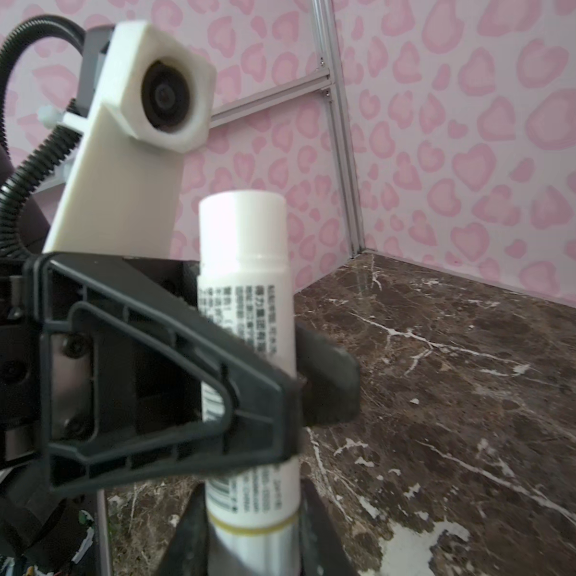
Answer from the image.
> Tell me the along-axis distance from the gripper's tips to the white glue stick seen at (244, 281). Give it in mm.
Roughly 7 millimetres ahead of the tips.
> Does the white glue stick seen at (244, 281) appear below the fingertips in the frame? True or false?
False.
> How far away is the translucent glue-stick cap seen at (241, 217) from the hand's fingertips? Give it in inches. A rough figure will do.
The fingertips are 3 inches from the translucent glue-stick cap seen at (241, 217).
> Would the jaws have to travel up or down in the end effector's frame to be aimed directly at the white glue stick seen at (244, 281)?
For pointing at the white glue stick seen at (244, 281), the required vertical shift in the tool frame is up.
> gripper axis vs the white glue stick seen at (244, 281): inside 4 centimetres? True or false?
false
